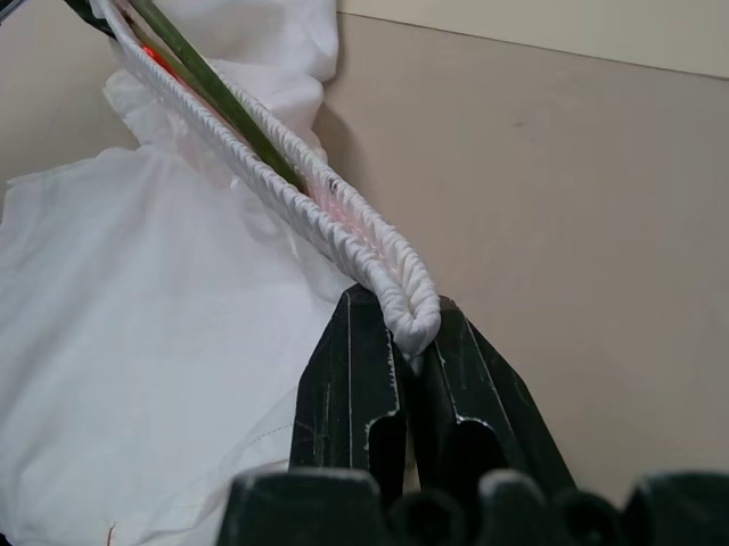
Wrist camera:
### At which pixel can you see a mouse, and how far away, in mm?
No mouse in this image

